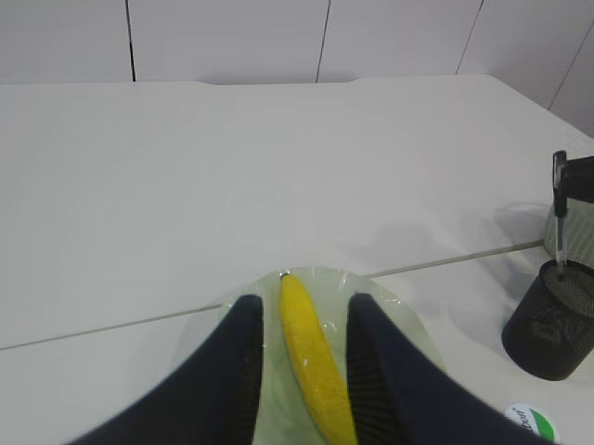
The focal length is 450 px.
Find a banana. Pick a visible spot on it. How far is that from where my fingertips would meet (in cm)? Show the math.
Where the fingertips would meet: at (307, 327), depth: about 12.0 cm
Banana: at (312, 361), depth: about 43.3 cm
Ahead = object depth - fingertip depth = 43.3 - 12.0 = 31.3 cm
Right of the fingertips: about 1.1 cm
Down from the fingertips: about 11.3 cm
Straight-line distance = sqrt(ahead^2 + right^2 + down^2) = sqrt(31.3^2 + 1.1^2 + 11.3^2) = 33.3 cm
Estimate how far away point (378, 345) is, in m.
0.09
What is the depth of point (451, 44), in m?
1.14
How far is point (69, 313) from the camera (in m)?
0.48
